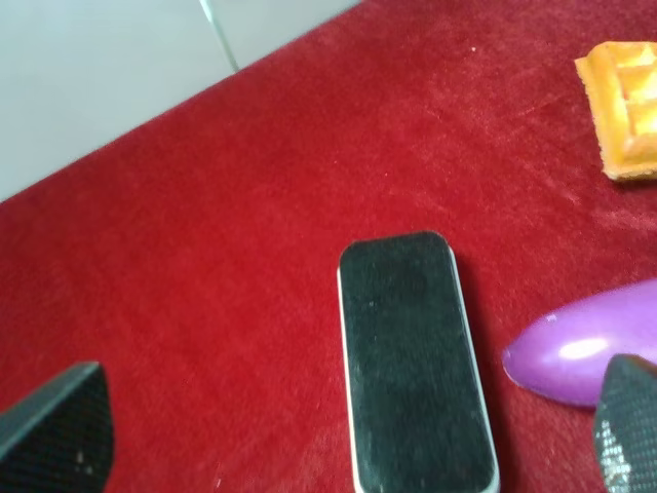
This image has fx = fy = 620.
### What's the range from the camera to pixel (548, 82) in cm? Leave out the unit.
44.9

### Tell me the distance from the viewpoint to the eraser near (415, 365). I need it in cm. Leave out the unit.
30.1

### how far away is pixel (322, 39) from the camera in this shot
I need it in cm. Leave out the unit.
53.9

